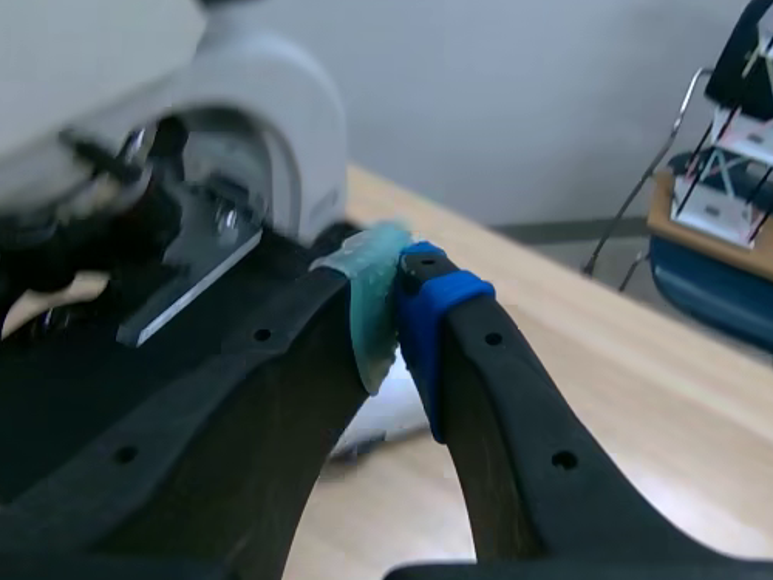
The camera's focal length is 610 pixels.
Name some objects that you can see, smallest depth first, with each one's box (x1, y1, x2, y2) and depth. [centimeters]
1. white object: [332, 351, 428, 456]; 38.3 cm
2. white object: [671, 176, 754, 249]; 117.1 cm

